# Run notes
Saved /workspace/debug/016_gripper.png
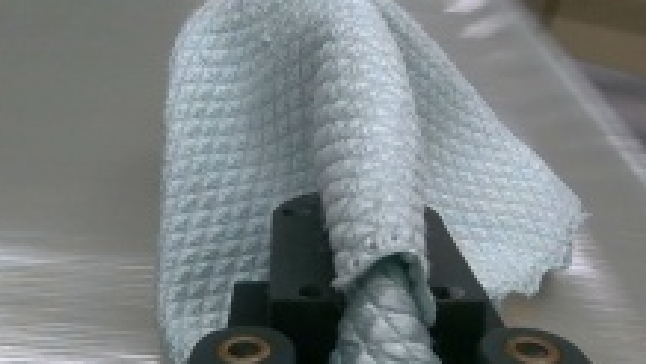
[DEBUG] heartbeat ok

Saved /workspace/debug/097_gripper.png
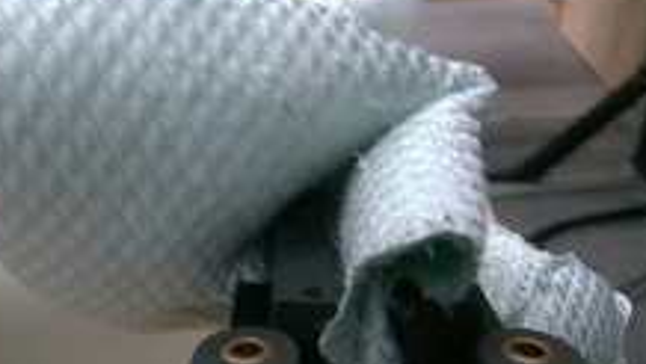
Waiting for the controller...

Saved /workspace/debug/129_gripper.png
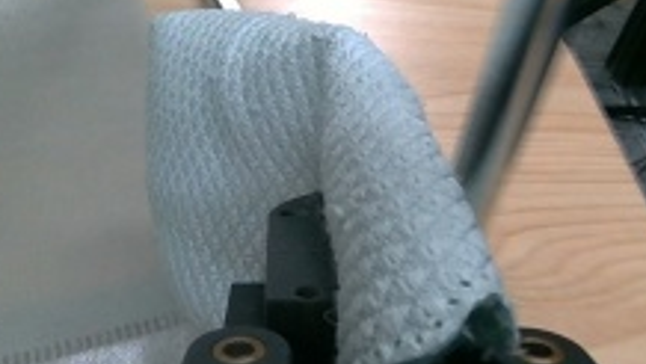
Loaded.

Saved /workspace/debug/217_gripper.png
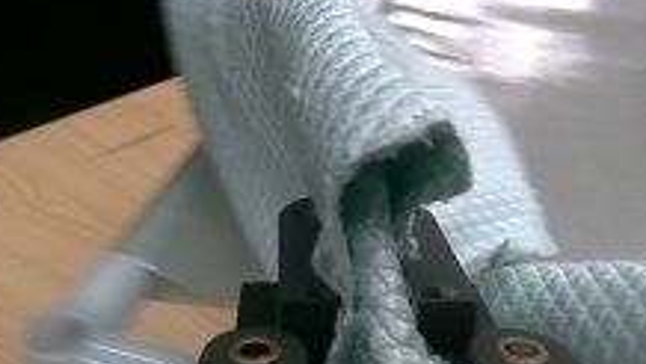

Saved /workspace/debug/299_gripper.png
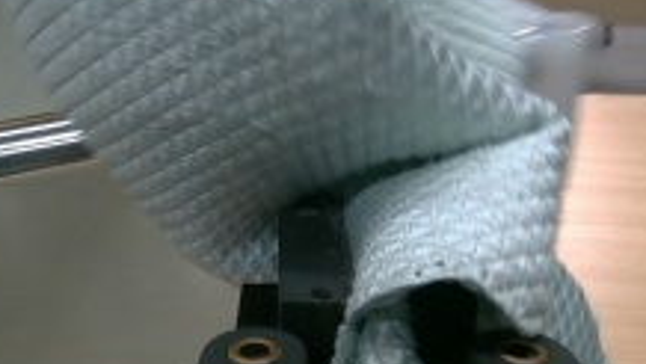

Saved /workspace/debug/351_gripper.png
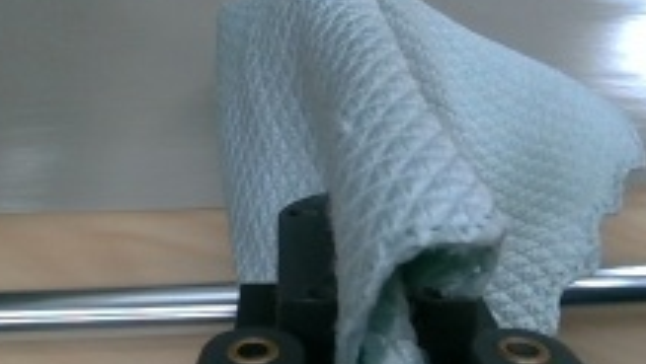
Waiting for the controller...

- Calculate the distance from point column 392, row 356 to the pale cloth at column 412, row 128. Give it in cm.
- The estimated distance from the pale cloth at column 412, row 128 to point column 392, row 356 is 2.9 centimeters.
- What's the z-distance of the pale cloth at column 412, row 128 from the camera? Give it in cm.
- The depth of the pale cloth at column 412, row 128 is 8.3 centimeters.
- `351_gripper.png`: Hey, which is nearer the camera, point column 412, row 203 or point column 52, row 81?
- Checking point column 412, row 203 against point column 52, row 81, the one with less depth is point column 412, row 203.
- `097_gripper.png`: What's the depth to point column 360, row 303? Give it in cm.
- The camera depth at point column 360, row 303 is 8.0 centimeters.
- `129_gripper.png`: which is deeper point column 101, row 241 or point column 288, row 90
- Between point column 101, row 241 and point column 288, row 90, the more distant from the lens is point column 101, row 241.
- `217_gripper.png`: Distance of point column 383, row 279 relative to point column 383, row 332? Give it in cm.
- The segment joining point column 383, row 332 and point column 383, row 279 has a length of 0.8 centimeters.
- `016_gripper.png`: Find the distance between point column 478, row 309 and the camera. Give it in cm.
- Point column 478, row 309 is at a depth of 8.0 centimeters.
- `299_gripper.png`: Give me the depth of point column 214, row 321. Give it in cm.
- The distance from the camera to point column 214, row 321 is 34.7 centimeters.
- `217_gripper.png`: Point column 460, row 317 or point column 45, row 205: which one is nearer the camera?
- Weighing point column 460, row 317 against point column 45, row 205 for camera distance, the nearer is point column 460, row 317.
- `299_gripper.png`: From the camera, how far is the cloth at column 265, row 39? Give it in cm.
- Along the camera's viewing axis, the cloth at column 265, row 39 is 8.4 centimeters out.
